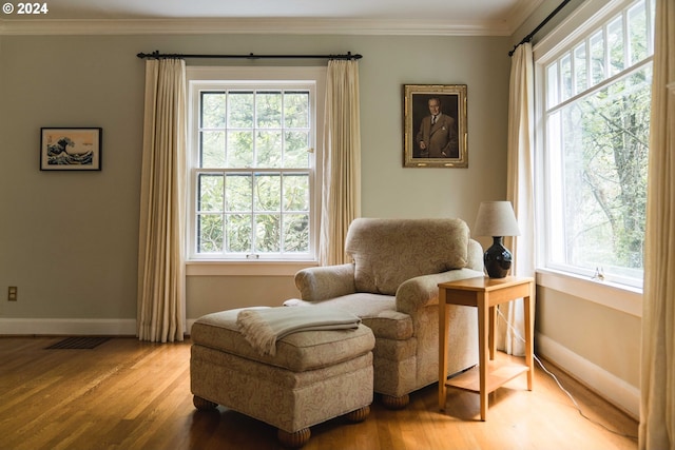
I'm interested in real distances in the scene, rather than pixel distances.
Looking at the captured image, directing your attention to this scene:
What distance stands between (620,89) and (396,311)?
172cm

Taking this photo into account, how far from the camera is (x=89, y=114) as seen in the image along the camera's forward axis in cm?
392

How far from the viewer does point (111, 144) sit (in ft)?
12.8

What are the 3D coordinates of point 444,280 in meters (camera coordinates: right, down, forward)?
(0.59, 0.31, 2.53)

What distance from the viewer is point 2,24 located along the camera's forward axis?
12.7ft

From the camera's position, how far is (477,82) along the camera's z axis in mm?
3902

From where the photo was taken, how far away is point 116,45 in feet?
12.9

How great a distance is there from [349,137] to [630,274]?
2.24 m

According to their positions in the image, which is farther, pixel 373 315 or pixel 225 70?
pixel 225 70

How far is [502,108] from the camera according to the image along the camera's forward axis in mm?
3887

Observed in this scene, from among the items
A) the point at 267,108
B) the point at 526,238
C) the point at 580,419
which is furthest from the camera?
the point at 267,108

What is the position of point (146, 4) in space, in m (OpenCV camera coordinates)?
(-1.50, -1.72, 3.59)

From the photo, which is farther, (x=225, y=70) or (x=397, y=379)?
(x=225, y=70)

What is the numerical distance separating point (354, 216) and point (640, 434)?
2374 mm

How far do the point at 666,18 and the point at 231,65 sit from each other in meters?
3.07

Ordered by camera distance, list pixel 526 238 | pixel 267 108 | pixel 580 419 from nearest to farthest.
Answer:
pixel 580 419 → pixel 526 238 → pixel 267 108

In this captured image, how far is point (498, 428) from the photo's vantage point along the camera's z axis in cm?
211

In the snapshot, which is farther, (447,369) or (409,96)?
(409,96)

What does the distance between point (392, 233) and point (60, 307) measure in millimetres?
2915

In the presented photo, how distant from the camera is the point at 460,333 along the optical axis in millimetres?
2668

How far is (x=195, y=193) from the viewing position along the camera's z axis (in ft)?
12.9

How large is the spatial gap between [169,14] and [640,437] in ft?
13.6

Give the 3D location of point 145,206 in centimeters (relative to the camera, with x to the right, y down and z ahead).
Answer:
(-159, -16, 379)
